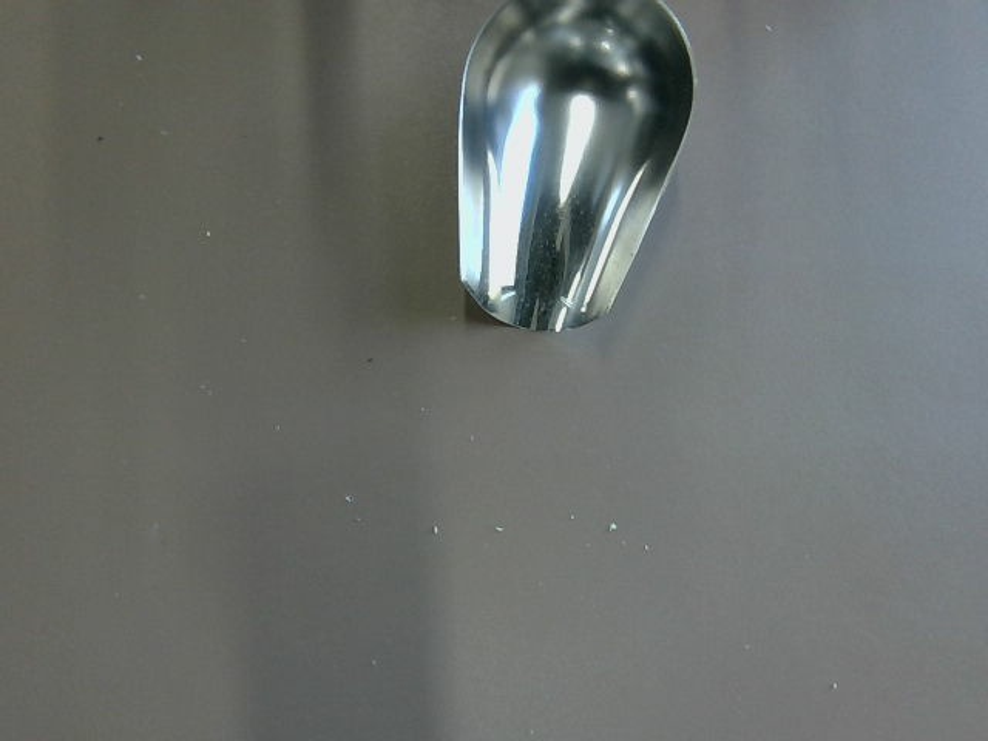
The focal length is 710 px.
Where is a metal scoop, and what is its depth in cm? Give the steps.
Location: (578, 85)
Edge pixels: (461, 162), (672, 167)
Apparent size = sqrt((672 - 461)^2 + (167 - 162)^2) = 211 px
True size: about 9.0 cm
Distance = focal length * true size / apparent size = 710 * 9.0 / 211 = 30.3 cm
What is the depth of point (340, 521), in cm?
32.8
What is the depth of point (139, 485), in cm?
33.0
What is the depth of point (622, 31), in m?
0.301
